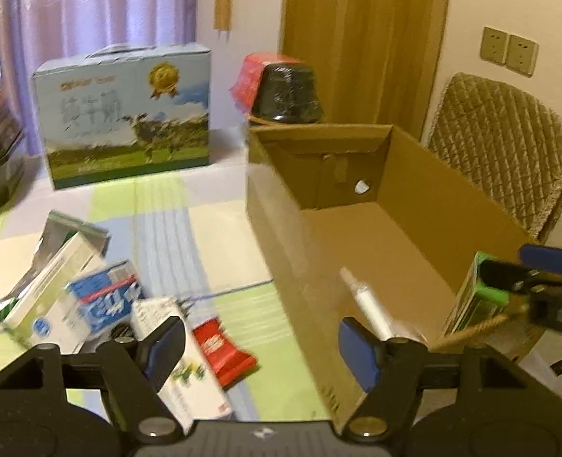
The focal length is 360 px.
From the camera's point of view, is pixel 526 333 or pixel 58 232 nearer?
pixel 526 333

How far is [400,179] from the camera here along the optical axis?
486 mm

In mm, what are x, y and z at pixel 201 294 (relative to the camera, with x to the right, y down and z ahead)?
(-84, 70, 373)

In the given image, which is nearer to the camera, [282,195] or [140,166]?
[282,195]

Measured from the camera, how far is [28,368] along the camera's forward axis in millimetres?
72

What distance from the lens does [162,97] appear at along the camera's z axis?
0.499m

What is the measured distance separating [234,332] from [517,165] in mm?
725

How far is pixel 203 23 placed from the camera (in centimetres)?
115.9

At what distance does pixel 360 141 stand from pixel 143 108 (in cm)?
32.3

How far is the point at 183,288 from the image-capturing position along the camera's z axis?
37.7 centimetres

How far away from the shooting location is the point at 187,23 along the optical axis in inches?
48.68

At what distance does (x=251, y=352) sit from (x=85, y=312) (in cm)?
15.5

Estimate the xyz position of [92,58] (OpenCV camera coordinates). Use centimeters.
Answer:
(-28.2, -26.1, 44.9)

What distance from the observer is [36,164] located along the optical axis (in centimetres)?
57.1

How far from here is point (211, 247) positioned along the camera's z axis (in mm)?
438

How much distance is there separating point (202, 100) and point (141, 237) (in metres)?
0.238

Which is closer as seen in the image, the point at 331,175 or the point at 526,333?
the point at 526,333

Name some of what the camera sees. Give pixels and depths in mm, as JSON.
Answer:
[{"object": "open cardboard box", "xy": [294, 219], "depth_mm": 294}, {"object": "blue-and-white packet", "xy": [109, 299], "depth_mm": 295}, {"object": "quilted chair", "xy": [506, 147], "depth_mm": 709}, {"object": "blue milk gift carton", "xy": [126, 118], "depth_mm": 493}, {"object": "long white box", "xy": [183, 378], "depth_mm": 252}, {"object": "red sachet", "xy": [222, 354], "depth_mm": 292}]
